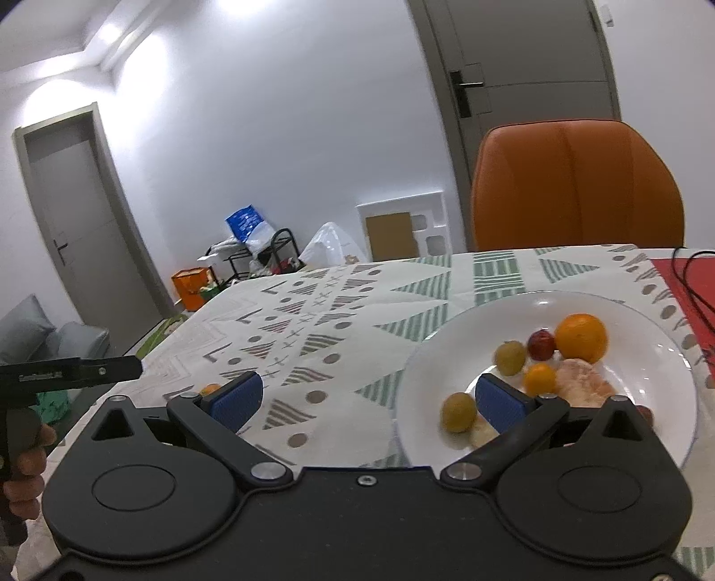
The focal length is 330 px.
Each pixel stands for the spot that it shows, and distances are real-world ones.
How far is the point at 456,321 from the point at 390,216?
58.10 inches

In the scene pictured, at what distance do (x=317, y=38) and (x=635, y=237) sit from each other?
164.9 cm

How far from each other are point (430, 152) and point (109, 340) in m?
1.821

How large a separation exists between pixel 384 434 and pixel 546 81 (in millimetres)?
1596

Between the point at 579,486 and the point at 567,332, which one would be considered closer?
the point at 579,486

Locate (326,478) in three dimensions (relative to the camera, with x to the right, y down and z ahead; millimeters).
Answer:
(-8, 34, 56)

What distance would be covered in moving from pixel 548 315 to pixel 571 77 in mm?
1495

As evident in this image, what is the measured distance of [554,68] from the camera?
1.062 m

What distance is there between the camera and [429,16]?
1.119m

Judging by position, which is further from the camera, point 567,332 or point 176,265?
point 176,265

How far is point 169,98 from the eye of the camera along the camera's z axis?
1717 mm

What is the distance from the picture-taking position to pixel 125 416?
67 millimetres

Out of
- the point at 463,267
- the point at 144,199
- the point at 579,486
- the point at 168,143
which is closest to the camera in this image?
the point at 579,486

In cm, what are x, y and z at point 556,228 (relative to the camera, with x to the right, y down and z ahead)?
(37.7, -13.5, 58.3)

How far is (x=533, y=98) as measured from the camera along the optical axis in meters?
1.181

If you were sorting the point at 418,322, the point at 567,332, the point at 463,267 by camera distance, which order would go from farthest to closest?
the point at 463,267 > the point at 418,322 > the point at 567,332

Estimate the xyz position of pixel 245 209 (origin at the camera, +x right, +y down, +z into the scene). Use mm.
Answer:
(-756, -532, 1913)

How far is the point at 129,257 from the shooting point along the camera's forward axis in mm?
2265

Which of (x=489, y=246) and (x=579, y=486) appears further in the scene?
(x=489, y=246)

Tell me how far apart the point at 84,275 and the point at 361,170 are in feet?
7.170

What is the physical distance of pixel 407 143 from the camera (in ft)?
4.928

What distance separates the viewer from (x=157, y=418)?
7.3 centimetres

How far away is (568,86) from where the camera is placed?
1082mm
